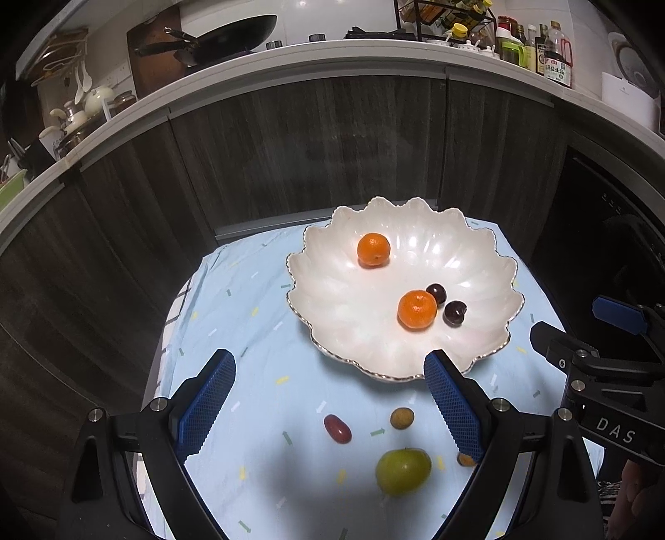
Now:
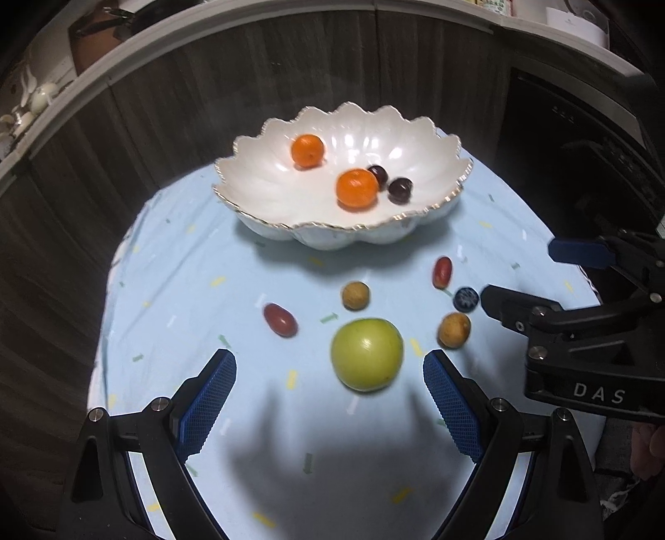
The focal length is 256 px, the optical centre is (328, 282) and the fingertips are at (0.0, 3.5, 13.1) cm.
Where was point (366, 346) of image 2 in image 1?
[404, 469]
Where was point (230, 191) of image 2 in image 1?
[299, 295]
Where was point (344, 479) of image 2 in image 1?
out of view
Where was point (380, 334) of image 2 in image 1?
[416, 462]
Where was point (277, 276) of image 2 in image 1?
[337, 386]
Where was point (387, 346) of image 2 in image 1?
[420, 469]
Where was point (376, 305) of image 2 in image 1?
[416, 425]
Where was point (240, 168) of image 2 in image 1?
[308, 263]
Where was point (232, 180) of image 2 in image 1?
[300, 280]
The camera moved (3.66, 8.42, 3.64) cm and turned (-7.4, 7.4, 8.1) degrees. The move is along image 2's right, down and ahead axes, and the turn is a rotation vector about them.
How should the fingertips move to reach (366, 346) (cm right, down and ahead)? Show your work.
In image 1: (404, 469)
Lens distortion: too large to triangulate
Depth ≈ 14.6 cm
Right of the camera ≈ 2.2 cm
Down from the camera ≈ 3.8 cm
Offset = (right, down, depth) - fingertips = (2.2, 3.8, 14.6) - (0.0, 3.5, 13.1) = (2.2, 0.3, 1.5) cm
Between the fingers? maybe
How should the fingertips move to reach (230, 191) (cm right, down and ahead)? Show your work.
In image 1: (299, 295)
Lens distortion: too large to triangulate
Depth ≈ 24.4 cm
Right of the camera ≈ -10.4 cm
Down from the camera ≈ -9.6 cm
Offset = (right, down, depth) - fingertips = (-10.4, -9.6, 24.4) - (0.0, 3.5, 13.1) = (-10.4, -13.1, 11.3) cm
Between the fingers? no
